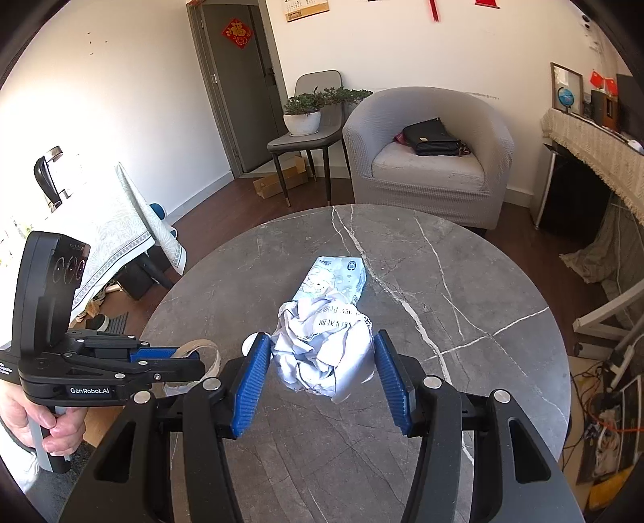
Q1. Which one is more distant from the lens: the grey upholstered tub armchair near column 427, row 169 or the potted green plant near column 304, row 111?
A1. The potted green plant is more distant.

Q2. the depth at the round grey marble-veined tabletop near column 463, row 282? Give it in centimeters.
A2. It's about 23.6cm away.

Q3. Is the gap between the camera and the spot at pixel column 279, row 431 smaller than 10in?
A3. yes

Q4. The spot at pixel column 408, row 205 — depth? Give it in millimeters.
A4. The depth is 1003mm.

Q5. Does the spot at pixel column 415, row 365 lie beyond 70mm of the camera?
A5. yes

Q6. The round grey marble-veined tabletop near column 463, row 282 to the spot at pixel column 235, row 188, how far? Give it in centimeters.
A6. About 222.7cm apart.

